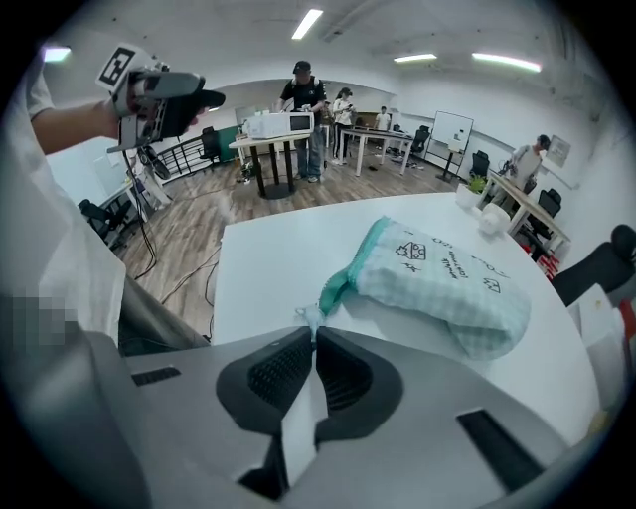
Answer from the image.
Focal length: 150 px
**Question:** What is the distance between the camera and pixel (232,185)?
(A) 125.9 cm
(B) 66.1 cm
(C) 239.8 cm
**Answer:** (C)

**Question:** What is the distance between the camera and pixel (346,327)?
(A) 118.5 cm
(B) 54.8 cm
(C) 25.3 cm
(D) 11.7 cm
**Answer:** (D)

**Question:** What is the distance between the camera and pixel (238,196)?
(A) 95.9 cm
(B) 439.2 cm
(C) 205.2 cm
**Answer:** (C)

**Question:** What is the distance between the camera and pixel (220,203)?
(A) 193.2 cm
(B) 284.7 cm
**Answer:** (A)

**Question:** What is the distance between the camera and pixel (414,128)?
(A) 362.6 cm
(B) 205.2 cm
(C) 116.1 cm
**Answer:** (A)

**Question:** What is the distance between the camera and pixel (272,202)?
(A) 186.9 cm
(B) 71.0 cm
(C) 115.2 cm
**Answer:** (A)

